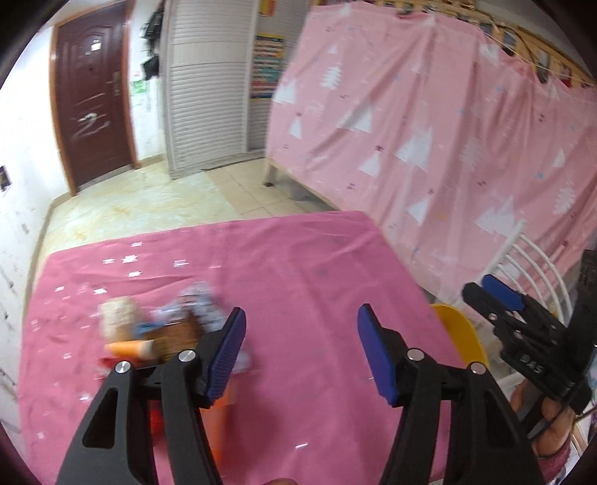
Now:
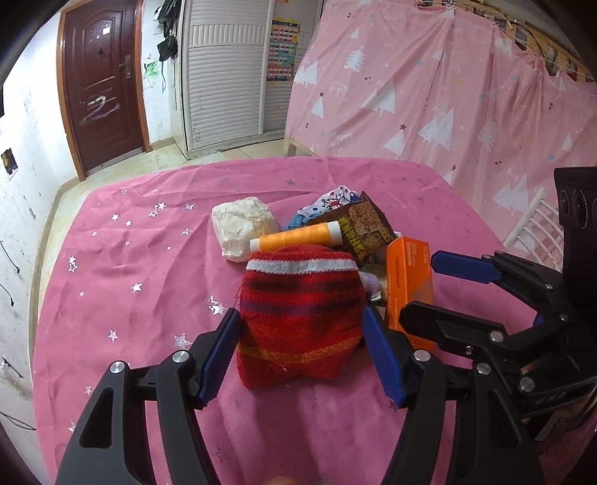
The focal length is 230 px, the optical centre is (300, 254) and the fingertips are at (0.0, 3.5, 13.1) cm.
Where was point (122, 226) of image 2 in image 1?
[63, 300]
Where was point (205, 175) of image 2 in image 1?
[118, 253]
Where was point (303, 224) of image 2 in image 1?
[141, 334]
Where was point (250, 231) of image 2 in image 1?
[112, 334]
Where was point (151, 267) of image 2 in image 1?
[74, 341]
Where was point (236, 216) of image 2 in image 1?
[103, 320]
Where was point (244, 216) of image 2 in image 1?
[107, 322]
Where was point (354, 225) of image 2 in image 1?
[169, 344]
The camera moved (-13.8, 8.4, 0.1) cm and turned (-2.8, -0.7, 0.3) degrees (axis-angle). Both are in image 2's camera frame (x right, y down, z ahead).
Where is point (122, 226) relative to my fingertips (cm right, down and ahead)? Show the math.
In image 1: (63, 300)
Lens distortion: too large to triangulate
Depth: about 18.2 cm
Right of the camera: about -18.1 cm
Down from the camera: about -2.9 cm
From the fingertips = (right, down, depth) - fingertips = (-18.1, -2.9, 18.2) - (0.0, 3.5, 13.1) = (-18.1, -6.4, 5.1) cm
Would closing now pinch that exact spot? no
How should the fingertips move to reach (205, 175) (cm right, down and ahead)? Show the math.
In image 1: (118, 253)
Lens distortion: too large to triangulate
Depth: about 25.0 cm
Right of the camera: about -11.5 cm
Down from the camera: about -9.5 cm
From the fingertips = (right, down, depth) - fingertips = (-11.5, -9.5, 25.0) - (0.0, 3.5, 13.1) = (-11.5, -13.0, 11.9) cm
Would closing now pinch that exact spot? no
